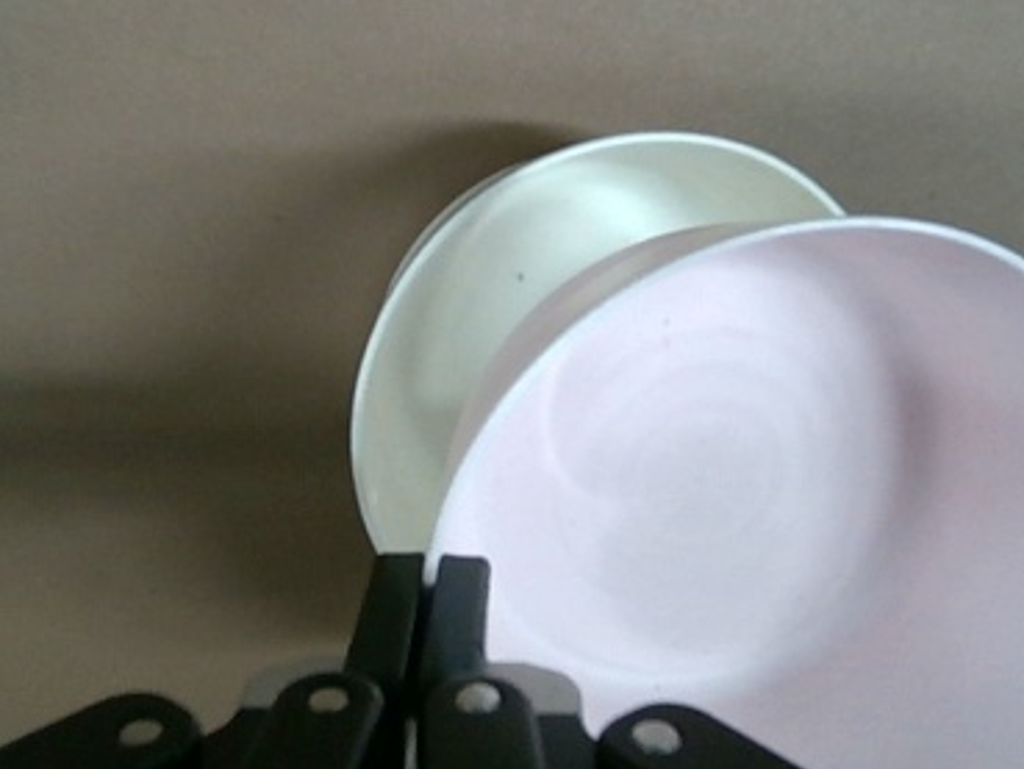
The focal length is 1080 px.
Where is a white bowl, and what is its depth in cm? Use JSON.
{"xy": [489, 309], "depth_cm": 23.4}
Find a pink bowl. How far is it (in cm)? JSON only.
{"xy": [820, 495], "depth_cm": 21.3}
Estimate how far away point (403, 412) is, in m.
0.23
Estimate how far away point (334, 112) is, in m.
0.23
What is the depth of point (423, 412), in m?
0.23
